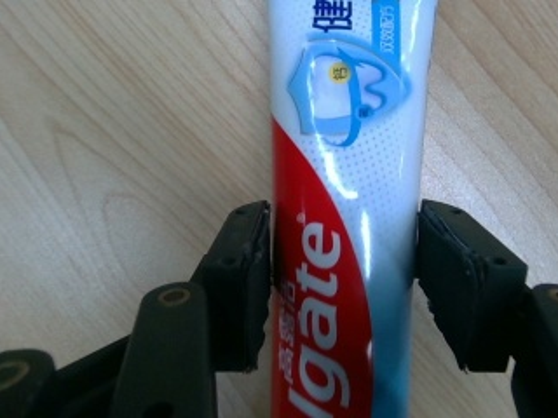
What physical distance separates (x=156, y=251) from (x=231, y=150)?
0.137ft

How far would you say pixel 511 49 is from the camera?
116mm

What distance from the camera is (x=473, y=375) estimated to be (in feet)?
0.392

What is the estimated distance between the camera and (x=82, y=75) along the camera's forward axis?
132mm

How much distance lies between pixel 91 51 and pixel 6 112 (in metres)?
0.035

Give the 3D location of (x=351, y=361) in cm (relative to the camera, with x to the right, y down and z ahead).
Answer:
(1.5, 3.2, 7.9)

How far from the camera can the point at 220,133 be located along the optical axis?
0.127 metres

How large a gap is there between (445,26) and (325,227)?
0.086m

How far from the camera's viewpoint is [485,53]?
0.384ft

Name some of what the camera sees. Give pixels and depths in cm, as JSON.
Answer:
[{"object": "toothpaste tube", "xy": [347, 175], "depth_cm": 8.0}]

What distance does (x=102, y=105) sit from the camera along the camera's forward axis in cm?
13.1

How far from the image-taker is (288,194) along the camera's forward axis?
0.275 ft

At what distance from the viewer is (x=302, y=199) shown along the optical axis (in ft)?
0.267

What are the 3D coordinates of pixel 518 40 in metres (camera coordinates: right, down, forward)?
(0.078, -0.055, 0.116)

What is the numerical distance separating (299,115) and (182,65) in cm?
6.4

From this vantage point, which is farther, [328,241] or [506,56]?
[506,56]

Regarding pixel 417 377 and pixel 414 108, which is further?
pixel 417 377
